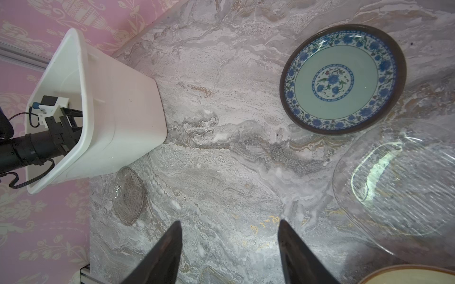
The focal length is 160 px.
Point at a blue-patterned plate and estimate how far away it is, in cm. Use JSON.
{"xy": [343, 76], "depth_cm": 23.9}
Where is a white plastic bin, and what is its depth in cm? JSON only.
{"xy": [114, 94], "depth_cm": 31.5}
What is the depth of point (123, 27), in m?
0.507
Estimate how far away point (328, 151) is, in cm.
24.6
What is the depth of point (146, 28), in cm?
50.0
